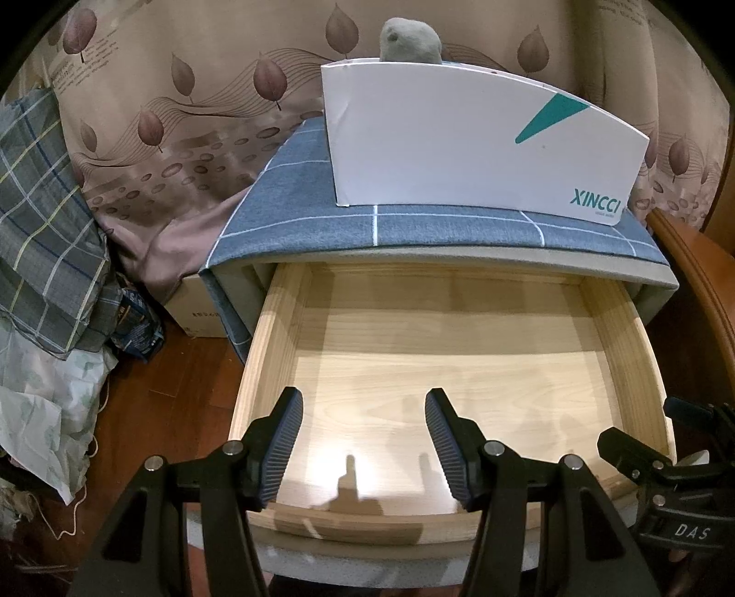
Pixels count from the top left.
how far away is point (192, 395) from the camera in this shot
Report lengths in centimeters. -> 59.2 cm
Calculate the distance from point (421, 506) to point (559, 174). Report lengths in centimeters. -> 30.3 cm
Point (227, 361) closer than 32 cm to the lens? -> Nope
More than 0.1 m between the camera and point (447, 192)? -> Yep
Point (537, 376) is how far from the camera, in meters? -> 0.260 m
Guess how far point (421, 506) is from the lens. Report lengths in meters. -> 0.200 m
